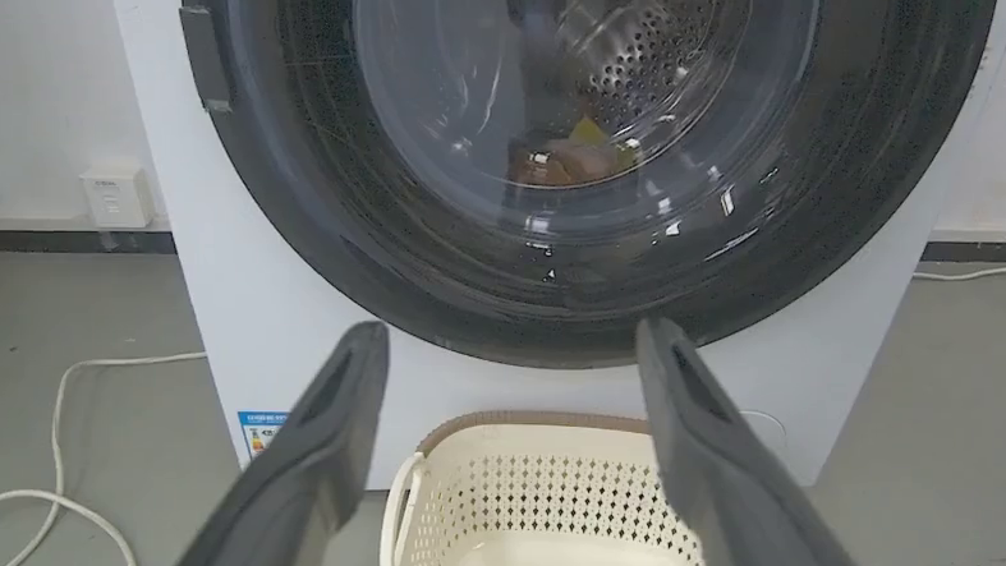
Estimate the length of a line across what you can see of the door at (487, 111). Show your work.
Real size ≈ 48.7 cm
Endpoints: (211, 111), (959, 111)
Apparent size = 959 − 211 = 748 px
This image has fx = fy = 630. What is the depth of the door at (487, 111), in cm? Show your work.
Distance = focal length × real size ÷ apparent size = 630 × 48.7 ÷ 748 = 41.0 cm
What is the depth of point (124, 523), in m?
0.652
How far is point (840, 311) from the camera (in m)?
0.547
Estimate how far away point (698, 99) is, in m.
0.467
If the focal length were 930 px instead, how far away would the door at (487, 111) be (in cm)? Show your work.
Distance = focal length × real size ÷ apparent size = 930 × 48.7 ÷ 748 = 60.5 cm
